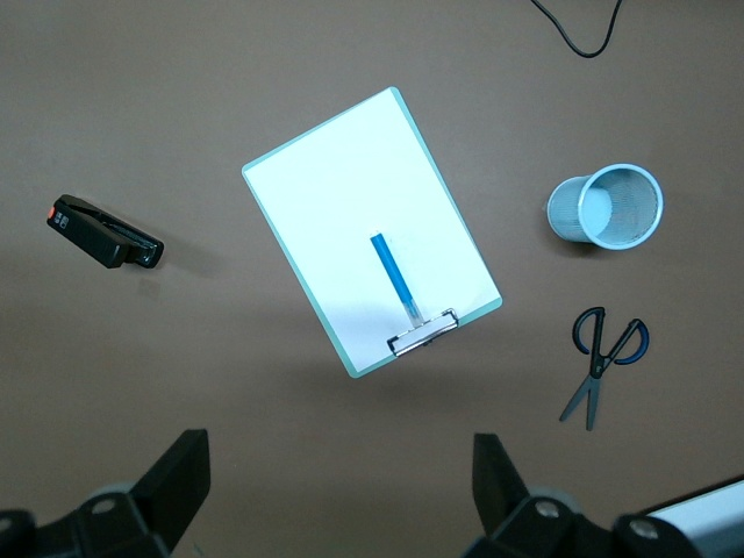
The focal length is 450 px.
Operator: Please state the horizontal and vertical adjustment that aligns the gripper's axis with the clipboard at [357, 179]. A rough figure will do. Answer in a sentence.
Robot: To line the gripper up with the clipboard at [357, 179] in its own frame, it should move 0.01 m left and 0.14 m up.
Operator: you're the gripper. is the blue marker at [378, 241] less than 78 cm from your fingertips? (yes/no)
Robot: yes
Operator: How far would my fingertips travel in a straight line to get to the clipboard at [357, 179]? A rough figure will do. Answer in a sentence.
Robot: The distance from the fingertips to the clipboard at [357, 179] is 0.45 m.
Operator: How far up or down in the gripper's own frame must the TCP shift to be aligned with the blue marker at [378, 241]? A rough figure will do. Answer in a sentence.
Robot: In the gripper frame, the vertical correction needed to align with the blue marker at [378, 241] is 0.06 m up.
